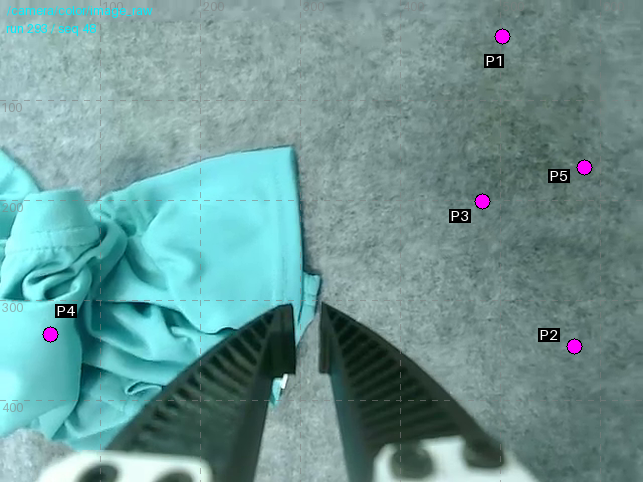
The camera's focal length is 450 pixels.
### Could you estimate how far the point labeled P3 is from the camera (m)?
0.250m

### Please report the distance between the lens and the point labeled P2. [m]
0.249m

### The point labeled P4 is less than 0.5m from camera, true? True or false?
true

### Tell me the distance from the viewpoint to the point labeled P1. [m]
0.244m

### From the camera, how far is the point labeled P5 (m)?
0.243m

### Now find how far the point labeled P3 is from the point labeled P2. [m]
0.094m

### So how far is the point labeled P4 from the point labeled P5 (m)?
0.282m

